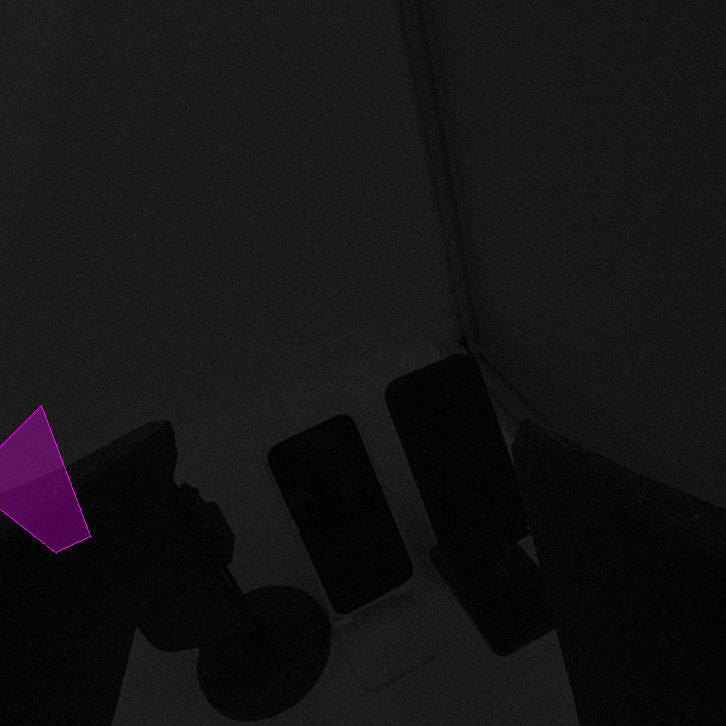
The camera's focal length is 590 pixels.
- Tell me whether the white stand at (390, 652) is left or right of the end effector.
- Right
